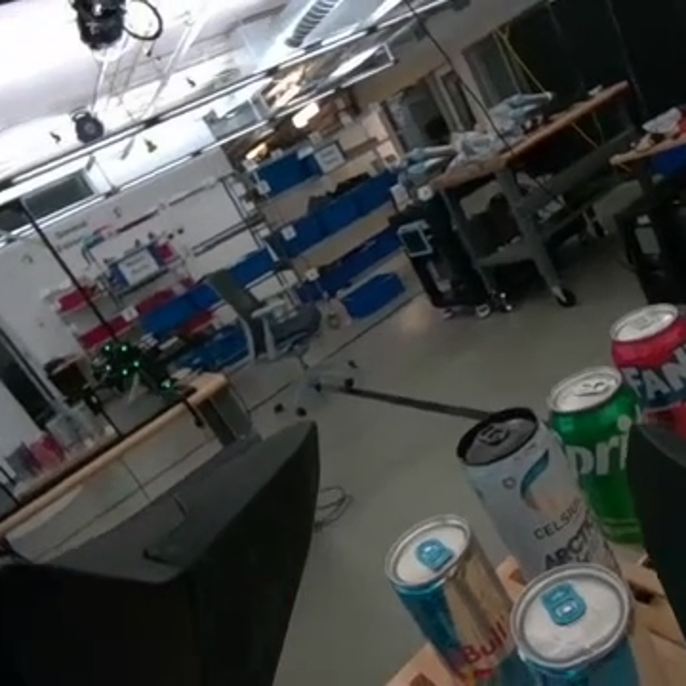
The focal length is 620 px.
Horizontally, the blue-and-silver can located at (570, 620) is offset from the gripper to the right.
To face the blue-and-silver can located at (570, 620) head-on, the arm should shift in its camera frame down.
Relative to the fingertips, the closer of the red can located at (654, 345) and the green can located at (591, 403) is the green can.
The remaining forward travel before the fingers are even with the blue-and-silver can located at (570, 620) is one hundred one millimetres.
